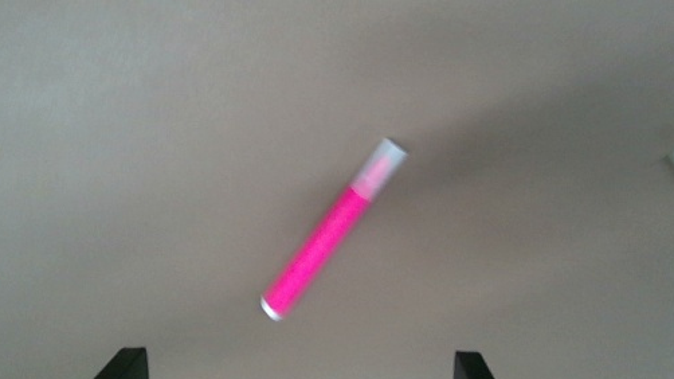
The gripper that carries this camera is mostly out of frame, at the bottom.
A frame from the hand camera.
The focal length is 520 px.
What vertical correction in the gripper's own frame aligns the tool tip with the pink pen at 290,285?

1.1 in down

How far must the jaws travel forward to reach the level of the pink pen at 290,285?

approx. 6.3 in

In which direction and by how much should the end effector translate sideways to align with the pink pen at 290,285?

0.7 in left

